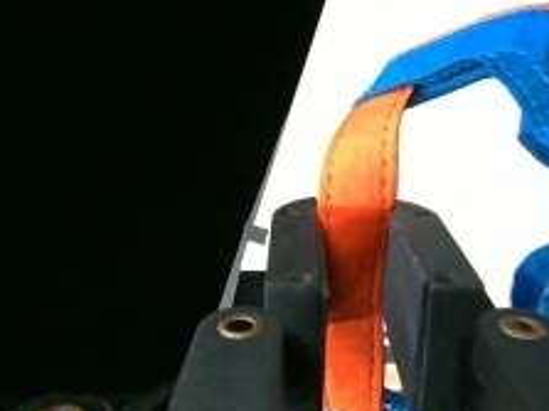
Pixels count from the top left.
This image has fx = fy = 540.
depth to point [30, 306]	1.27 m.
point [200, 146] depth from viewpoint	1.33 m.
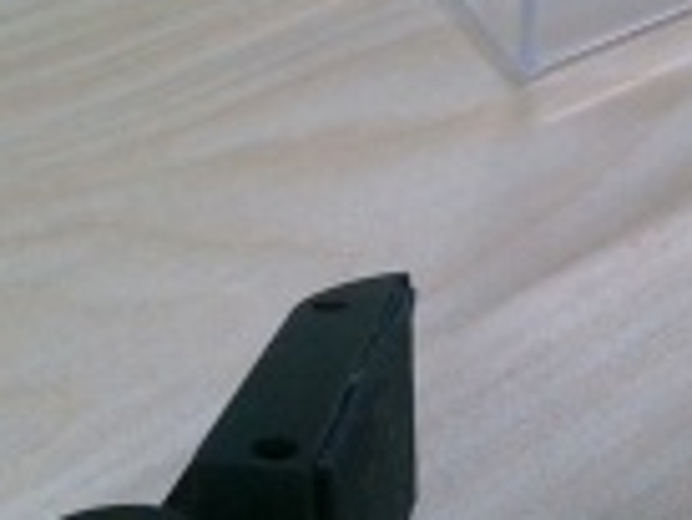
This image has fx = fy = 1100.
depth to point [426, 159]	0.16 m.
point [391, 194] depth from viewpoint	0.16 m.
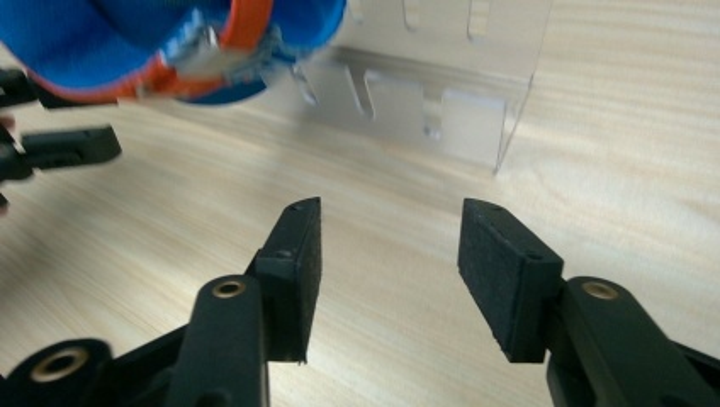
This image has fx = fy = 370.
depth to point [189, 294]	0.24 m.
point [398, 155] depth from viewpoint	0.23 m.
